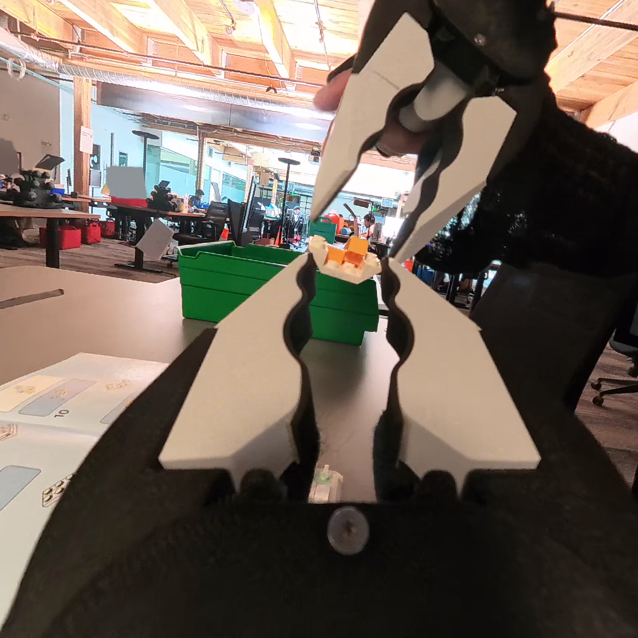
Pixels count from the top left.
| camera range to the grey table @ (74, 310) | 504 millimetres |
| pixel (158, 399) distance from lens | 80 millimetres |
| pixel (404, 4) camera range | 143 millimetres |
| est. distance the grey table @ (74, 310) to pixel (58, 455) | 358 millimetres |
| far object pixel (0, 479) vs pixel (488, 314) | pixel (488, 314) |
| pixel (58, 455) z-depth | 211 millimetres |
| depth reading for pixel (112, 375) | 341 millimetres |
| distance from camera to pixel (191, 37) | 4706 millimetres |
